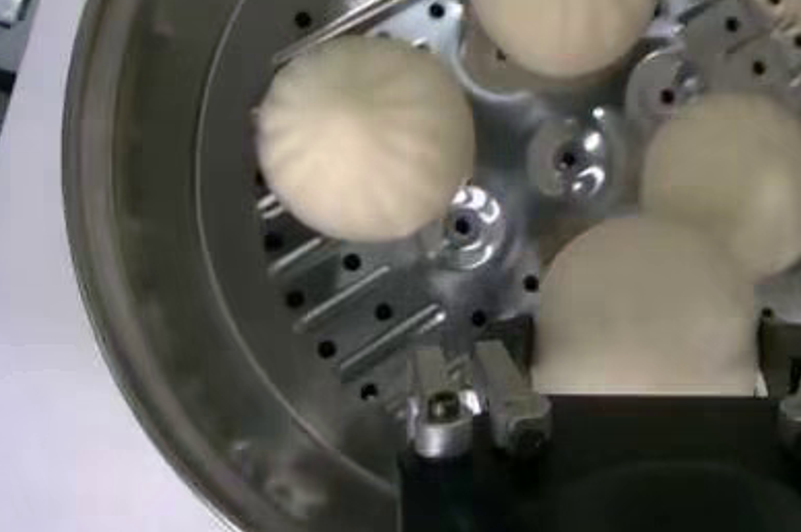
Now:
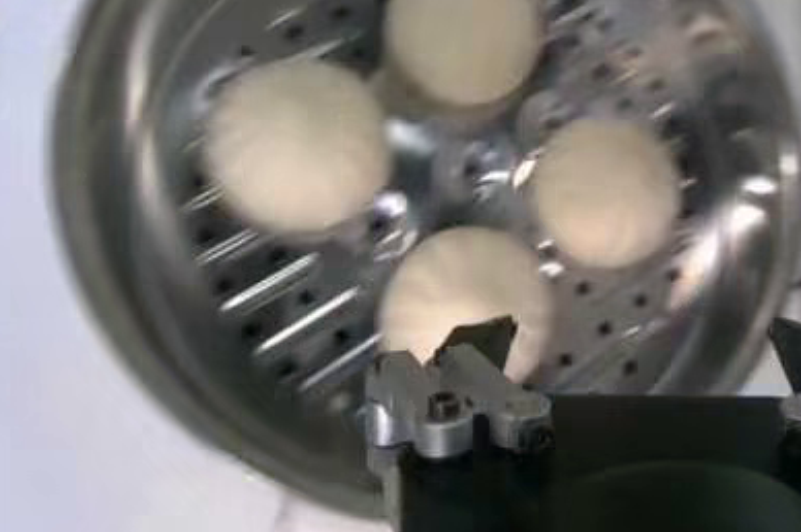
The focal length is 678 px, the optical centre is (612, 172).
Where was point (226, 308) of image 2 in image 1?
[298, 326]
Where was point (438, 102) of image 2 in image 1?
[529, 68]
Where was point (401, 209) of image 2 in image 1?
[486, 209]
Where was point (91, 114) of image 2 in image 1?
[116, 135]
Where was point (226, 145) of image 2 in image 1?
[278, 154]
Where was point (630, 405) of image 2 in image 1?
on the gripper
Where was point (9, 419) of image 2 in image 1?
hidden
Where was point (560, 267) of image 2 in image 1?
hidden
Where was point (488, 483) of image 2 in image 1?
on the gripper
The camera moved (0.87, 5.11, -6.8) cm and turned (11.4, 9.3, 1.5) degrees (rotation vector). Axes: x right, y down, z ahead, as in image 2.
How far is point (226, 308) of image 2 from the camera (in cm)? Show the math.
Same point in image 1: (298, 326)
Lens distortion: small
Corrected for the turn = (298, 326) rotated by (-11.4, -9.3, -1.5) degrees = (128, 513)
Shift in y = 513 − 308 = 205 px
Pixels from centre = 513 − 172 = 341 px
Depth = (focal length × move down − pixels from centre × move ahead) / shift = (678 × 5.11 − 341 × (-6.8)) / 205 = (3464.58 − (-2318.8)) / 205 = 5783.38 / 205 = 28.2 cm
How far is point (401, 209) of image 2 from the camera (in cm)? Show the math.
Same point in image 1: (486, 209)
Lens distortion: small
Corrected for the turn = (486, 209) rotated by (-11.4, -9.3, -1.5) degrees = (364, 358)
Shift in y = 358 − 209 = 149 px
Pixels from centre = 358 − 172 = 186 px
Depth = (focal length × move down − pixels from centre × move ahead) / shift = (678 × 5.11 − 186 × (-6.8)) / 149 = (3464.58 − (-1264.8)) / 149 = 4729.38 / 149 = 31.7 cm
